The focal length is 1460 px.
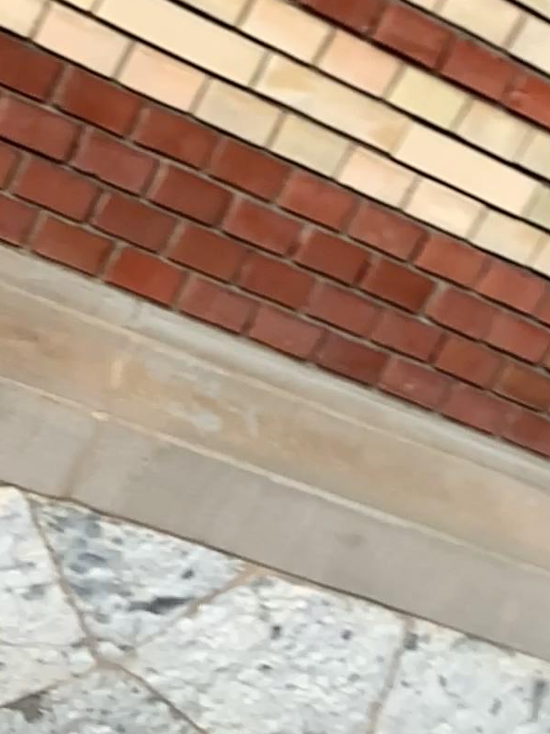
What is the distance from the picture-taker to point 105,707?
243 centimetres

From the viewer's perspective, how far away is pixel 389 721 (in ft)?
8.54

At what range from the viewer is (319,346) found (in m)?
2.31

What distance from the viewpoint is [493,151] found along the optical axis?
2.22 metres

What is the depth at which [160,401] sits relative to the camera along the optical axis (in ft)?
7.28

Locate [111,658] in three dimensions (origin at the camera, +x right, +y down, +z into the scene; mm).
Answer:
(-261, 463, 2386)

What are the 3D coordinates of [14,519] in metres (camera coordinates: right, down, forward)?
(-0.39, 0.23, 2.20)

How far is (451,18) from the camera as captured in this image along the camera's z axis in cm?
209

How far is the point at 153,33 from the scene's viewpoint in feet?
6.53

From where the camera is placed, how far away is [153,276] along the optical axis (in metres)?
2.18

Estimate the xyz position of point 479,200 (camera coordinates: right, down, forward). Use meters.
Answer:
(0.32, -0.26, 2.25)

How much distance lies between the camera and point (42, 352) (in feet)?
6.99
